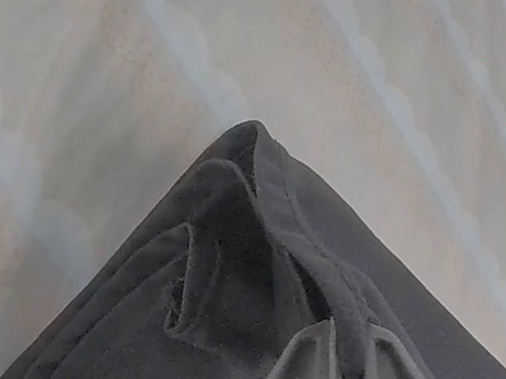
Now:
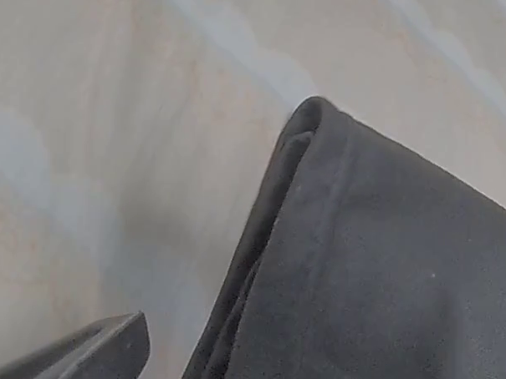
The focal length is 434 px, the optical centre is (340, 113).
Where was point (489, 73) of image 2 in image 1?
[427, 137]
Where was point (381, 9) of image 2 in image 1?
[338, 53]
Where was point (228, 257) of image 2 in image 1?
[122, 235]
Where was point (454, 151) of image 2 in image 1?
[361, 200]
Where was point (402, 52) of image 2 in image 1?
[344, 98]
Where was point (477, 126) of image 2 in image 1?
[394, 183]
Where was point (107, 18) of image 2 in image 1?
[82, 7]
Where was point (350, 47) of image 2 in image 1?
[294, 82]
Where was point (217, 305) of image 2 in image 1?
[101, 271]
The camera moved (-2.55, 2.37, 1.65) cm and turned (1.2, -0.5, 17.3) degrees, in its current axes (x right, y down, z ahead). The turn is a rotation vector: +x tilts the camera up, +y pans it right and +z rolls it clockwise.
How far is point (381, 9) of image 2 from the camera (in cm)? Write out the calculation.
Same point in image 1: (338, 53)
Lens distortion: small
Without the rotation = (338, 53) rotated by (-1.2, 0.5, -17.3) degrees = (325, 65)
Disparity in x = 325 - 381 = -56 px
Pixels from centre = 325 - 340 = -15 px
Depth = (focal length × move right - pixels from centre × move ahead) / disparity = (434 × (-2.55) - (-15) × 1.65) / (-56) = (-1106.7 - (-24.75)) / (-56) = -1081.95 / (-56) = 19.3 cm
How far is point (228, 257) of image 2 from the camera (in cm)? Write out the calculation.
Same point in image 1: (122, 235)
Lens distortion: too large to triangulate
Depth by eye ≈ 12.0 cm
